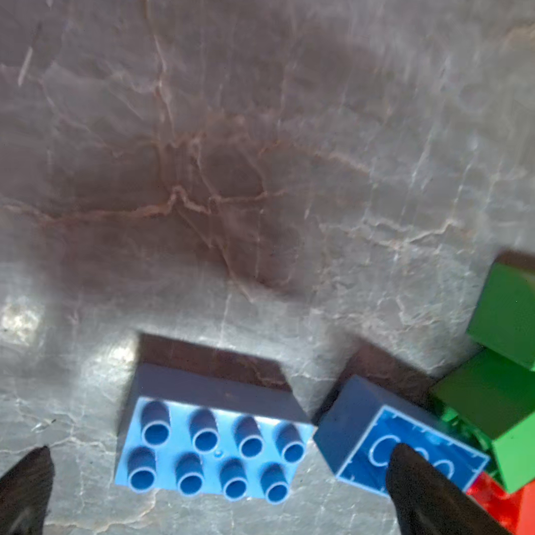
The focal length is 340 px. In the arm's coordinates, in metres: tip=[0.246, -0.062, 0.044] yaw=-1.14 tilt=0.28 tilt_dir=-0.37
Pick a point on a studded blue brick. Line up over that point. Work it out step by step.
Studded blue brick: at (213, 442)
Going straight down, the gripper lands at: (205, 422)
Offset right in the picture ≈ 0.002 m
Offset up in the picture ≈ -0.007 m
Picture right, in the arm's axes = (cos(yaw), sin(yaw)) = (cos(-1.14), sin(-1.14)) = (0.418, -0.909)
Picture up, in the arm's axes = (-sin(yaw), cos(yaw)) = (0.909, 0.418)
Move = offset right × picture right + offset up × picture up = 0.002 × (0.418, -0.909) + (-0.007) × (0.909, 0.418) = (-0.006, -0.005) m
Goal = tip + move = (0.246, -0.062) + (-0.006, -0.005) = (0.240, -0.067) m
Length of the move = √((-0.006)² + (-0.005)²) = 0.008 m
Lined up before moving (within 0.02 m)? 0.008 < 0.02, so yes
